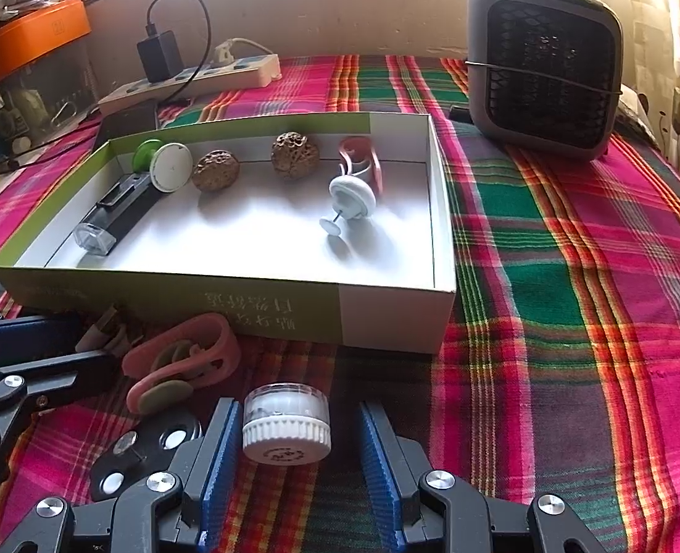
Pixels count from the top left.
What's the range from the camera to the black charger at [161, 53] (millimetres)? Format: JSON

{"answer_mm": 390}

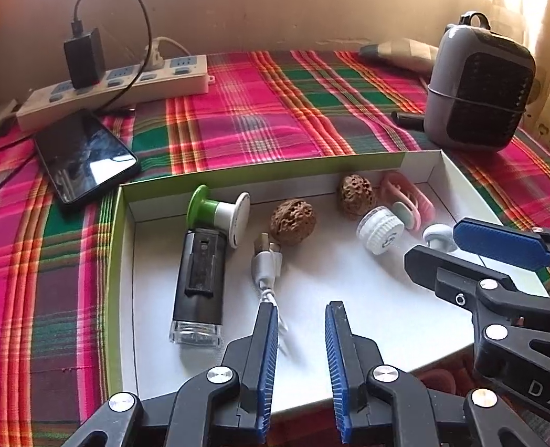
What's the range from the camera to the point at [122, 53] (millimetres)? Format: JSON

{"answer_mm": 426}

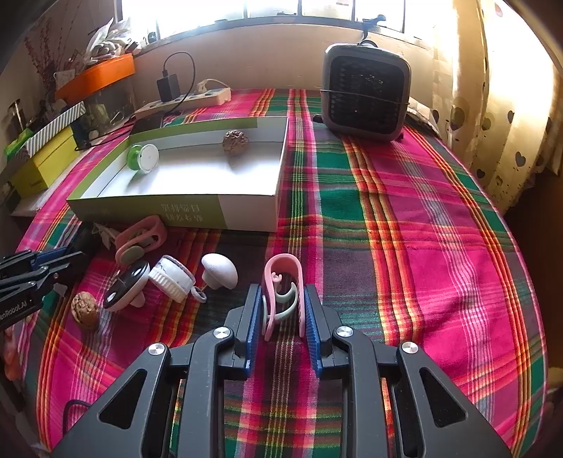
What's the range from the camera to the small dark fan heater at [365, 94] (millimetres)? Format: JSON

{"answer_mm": 213}

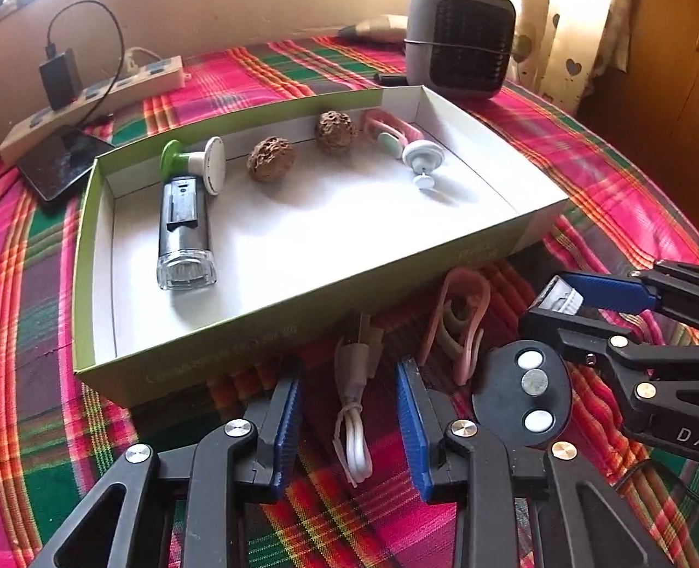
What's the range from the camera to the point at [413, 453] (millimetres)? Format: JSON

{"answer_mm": 81}

